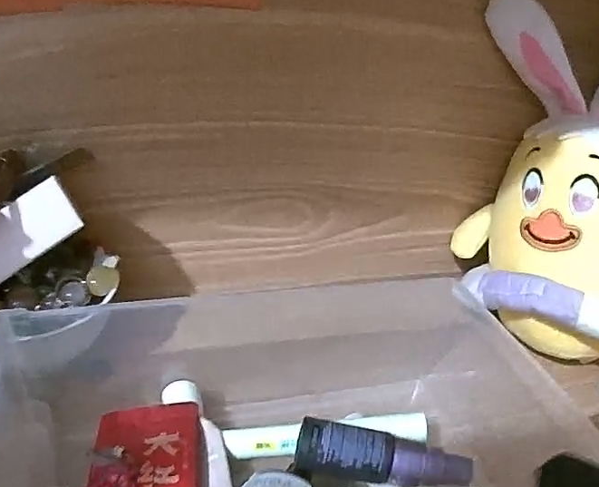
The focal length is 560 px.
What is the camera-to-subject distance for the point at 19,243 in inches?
10.87

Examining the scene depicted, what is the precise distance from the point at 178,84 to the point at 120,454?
0.750 feet

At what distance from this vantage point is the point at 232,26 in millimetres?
340

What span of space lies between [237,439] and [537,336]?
0.23 m

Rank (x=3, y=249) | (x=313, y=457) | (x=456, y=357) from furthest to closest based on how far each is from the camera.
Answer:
(x=456, y=357) > (x=3, y=249) > (x=313, y=457)

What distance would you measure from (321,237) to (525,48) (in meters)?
0.22

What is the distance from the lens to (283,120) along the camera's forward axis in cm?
38.1

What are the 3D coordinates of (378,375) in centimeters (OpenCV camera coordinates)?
(5.1, 8.3, 34.4)

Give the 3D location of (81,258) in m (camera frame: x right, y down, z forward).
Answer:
(-0.133, 0.006, 0.324)

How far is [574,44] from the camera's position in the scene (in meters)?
0.42

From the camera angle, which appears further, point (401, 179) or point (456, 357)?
point (401, 179)

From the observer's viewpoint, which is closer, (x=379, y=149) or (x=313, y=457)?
(x=313, y=457)

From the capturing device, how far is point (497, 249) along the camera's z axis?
1.342ft

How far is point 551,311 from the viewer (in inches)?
13.18

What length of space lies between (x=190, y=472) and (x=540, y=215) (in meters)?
0.29

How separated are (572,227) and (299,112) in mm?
201

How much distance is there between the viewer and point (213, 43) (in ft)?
1.12

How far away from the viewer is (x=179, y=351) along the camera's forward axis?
0.28 metres

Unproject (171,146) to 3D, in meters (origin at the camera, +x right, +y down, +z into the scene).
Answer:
(-0.084, -0.066, 0.363)

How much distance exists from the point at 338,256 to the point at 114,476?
0.26 metres

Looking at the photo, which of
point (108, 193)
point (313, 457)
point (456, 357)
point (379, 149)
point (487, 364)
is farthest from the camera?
point (379, 149)

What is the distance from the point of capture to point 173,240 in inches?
15.43

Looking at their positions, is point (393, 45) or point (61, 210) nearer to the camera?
point (61, 210)
